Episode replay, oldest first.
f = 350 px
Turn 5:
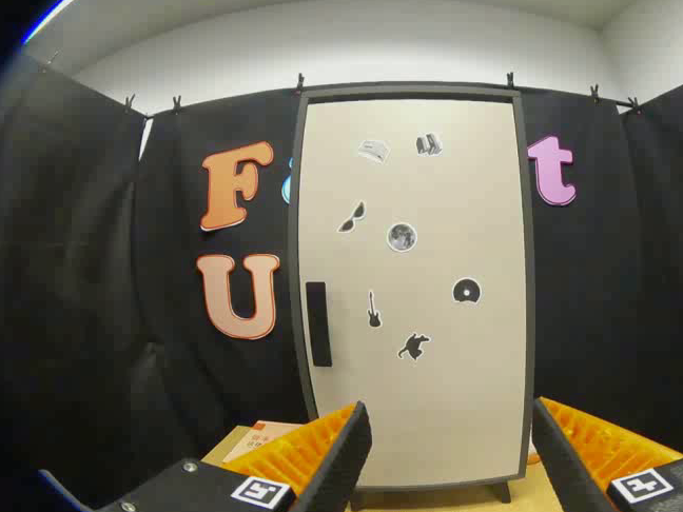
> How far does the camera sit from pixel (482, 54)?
I'd say 132.9 centimetres.
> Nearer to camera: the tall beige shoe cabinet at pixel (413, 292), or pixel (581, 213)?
That would be the tall beige shoe cabinet at pixel (413, 292).
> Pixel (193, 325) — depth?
It's 116.0 centimetres away.
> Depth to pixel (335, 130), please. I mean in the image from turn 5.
It's about 51.8 centimetres away.
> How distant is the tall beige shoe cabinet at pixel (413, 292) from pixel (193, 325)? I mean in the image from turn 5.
Somewhere around 96.4 centimetres.
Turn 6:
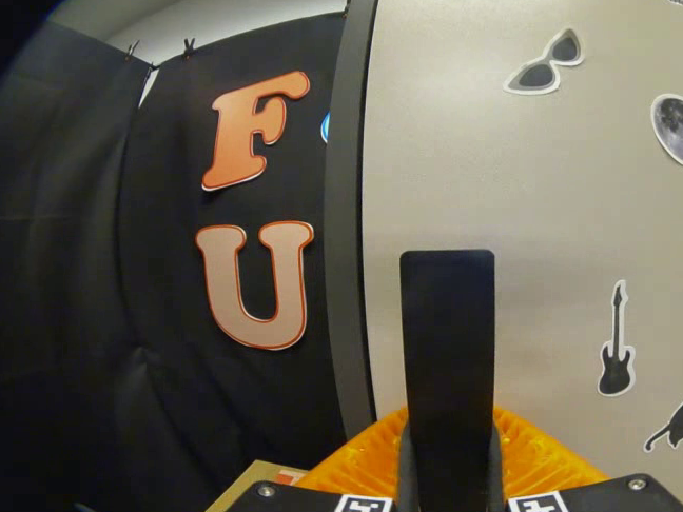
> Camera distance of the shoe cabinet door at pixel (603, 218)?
That's 11.3 centimetres.
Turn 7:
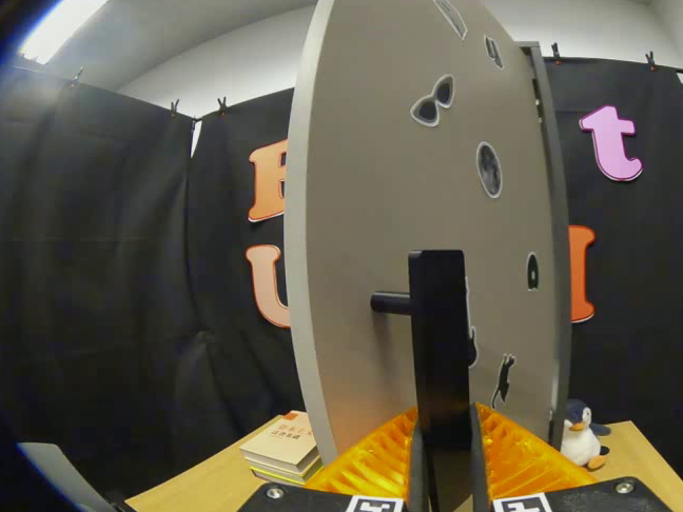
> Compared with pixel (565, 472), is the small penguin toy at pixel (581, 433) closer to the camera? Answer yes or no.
no
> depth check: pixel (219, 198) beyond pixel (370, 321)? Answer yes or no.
yes
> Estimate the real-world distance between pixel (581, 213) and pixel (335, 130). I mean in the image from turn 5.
My estimate is 94.8 centimetres.
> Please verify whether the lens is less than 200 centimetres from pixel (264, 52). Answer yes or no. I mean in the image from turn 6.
yes
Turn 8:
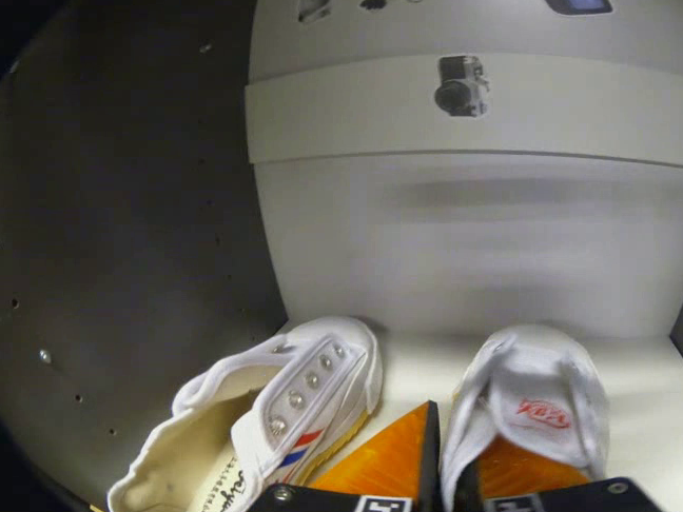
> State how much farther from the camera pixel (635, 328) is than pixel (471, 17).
My estimate is 3.0 centimetres.
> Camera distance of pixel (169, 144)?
Its depth is about 18.3 centimetres.
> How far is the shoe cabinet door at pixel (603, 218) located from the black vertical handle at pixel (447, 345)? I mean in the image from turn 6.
Roughly 9.2 centimetres.
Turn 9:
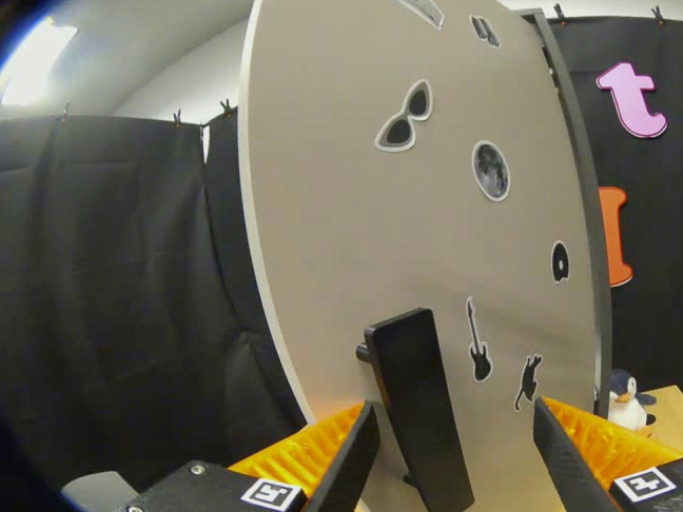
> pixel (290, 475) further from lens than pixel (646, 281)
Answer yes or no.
no
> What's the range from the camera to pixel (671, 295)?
I'd estimate 55.5 centimetres.
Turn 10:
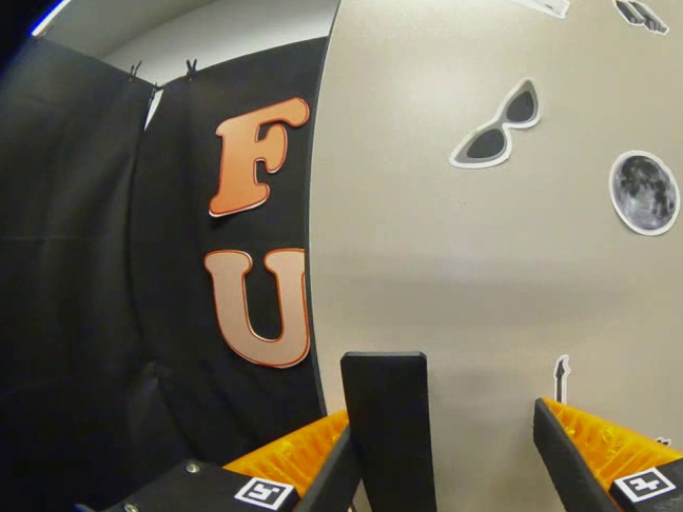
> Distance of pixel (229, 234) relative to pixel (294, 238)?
They're about 17.1 centimetres apart.
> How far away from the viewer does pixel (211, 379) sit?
Its depth is about 75.2 centimetres.
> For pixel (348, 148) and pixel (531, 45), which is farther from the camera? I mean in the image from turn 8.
Pixel (348, 148) is deeper.
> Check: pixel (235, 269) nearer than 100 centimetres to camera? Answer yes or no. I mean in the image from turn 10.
yes
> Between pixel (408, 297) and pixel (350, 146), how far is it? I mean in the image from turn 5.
Just about 27.7 centimetres.
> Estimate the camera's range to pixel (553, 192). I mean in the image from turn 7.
The camera is 34.0 centimetres from pixel (553, 192).
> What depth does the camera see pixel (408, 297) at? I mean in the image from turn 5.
Maybe 49.1 centimetres.
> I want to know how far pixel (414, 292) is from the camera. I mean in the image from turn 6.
About 10.6 centimetres.
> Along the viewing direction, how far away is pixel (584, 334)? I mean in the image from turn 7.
Somewhere near 69.5 centimetres.
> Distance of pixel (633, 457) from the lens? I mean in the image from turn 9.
Around 5.9 centimetres.
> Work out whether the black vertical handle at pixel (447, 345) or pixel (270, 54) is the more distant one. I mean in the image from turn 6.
Pixel (270, 54), I'd say.
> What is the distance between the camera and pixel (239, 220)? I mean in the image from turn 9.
Roughly 117.7 centimetres.
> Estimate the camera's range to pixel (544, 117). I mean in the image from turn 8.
Roughly 15.6 centimetres.
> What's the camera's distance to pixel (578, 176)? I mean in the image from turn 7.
Its depth is about 71.5 centimetres.
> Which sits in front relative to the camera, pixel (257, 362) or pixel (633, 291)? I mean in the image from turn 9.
Pixel (633, 291) is in front.
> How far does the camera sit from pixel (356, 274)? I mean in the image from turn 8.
25.6 centimetres from the camera.
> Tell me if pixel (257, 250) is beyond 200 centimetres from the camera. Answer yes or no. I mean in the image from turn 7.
no
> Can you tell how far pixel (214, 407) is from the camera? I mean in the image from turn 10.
Maybe 74.9 centimetres.
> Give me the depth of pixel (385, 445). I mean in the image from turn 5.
Pixel (385, 445) sits about 49.7 centimetres away.
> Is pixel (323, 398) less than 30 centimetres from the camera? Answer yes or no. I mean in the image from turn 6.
no
